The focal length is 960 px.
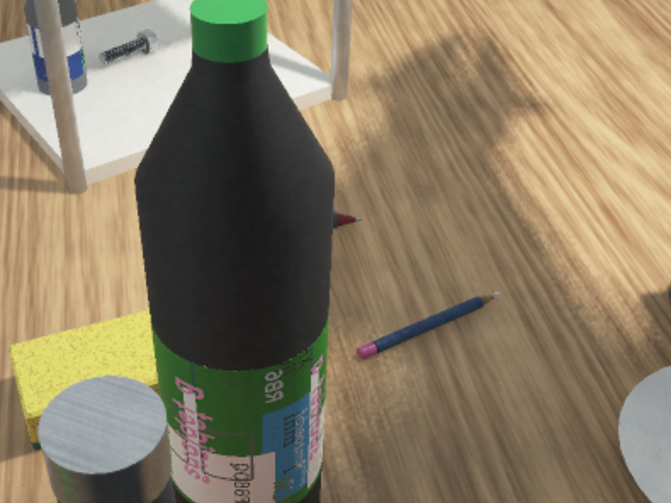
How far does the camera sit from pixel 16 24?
40.83 inches

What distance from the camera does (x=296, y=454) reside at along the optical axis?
48.9cm

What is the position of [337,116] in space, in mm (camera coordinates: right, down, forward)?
(1, -127, 906)

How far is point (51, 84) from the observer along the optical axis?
731 millimetres

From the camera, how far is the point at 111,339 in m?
0.617

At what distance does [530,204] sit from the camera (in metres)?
0.807

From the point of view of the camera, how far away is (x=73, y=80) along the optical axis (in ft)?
2.908

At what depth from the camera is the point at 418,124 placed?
0.898 meters

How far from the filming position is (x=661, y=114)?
0.924 metres

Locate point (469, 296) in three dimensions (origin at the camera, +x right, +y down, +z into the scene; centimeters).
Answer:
(9.8, 3.3, 71.5)

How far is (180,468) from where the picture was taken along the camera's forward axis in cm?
49.9

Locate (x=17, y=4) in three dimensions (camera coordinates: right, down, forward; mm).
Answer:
(-362, -283, 1076)
